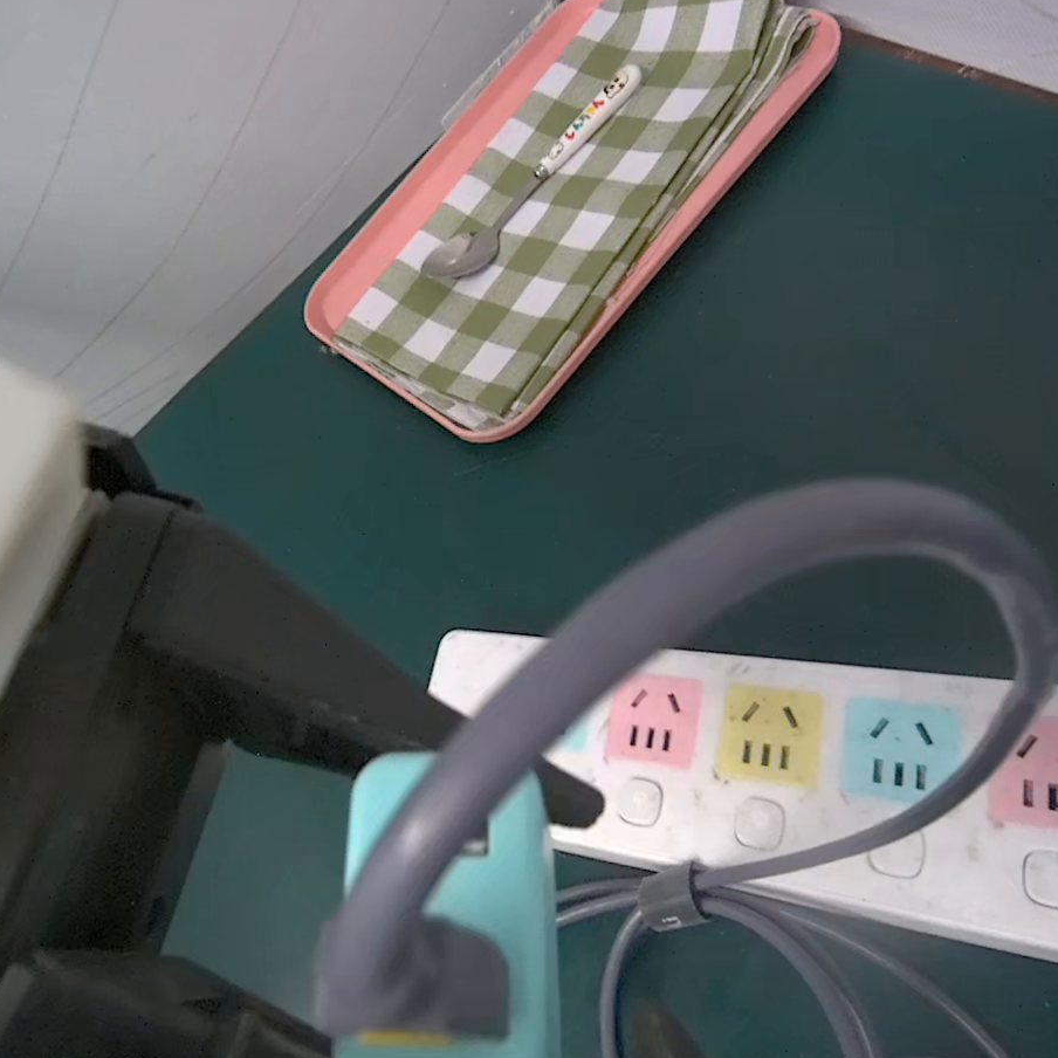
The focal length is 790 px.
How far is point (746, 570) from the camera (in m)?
0.066
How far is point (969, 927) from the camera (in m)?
0.244
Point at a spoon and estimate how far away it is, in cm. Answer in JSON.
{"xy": [471, 247], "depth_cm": 50.1}
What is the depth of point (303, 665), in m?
0.111
